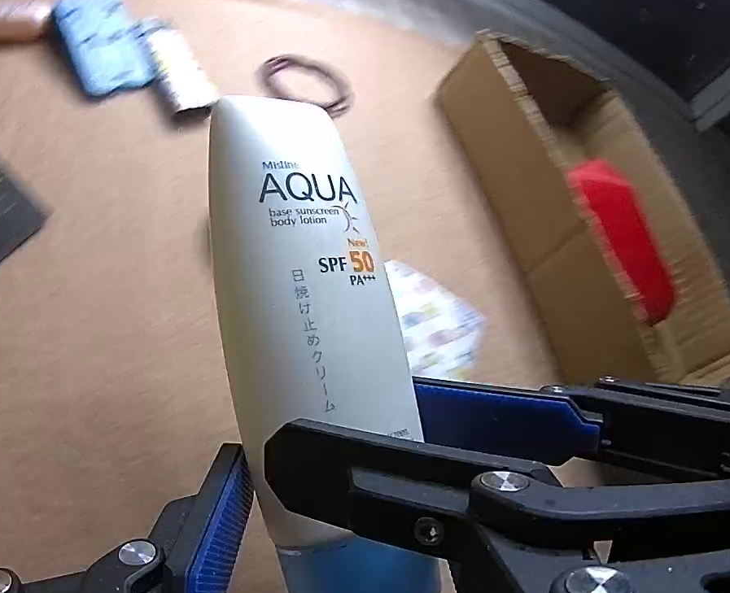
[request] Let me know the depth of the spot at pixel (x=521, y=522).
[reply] 6.0 centimetres.
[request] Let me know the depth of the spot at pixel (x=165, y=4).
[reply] 26.5 centimetres.
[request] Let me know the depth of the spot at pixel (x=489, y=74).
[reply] 28.6 centimetres.
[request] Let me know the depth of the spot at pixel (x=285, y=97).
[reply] 26.9 centimetres.
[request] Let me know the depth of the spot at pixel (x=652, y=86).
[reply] 71.6 centimetres.
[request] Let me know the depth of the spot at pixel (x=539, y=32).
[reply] 55.3 centimetres.
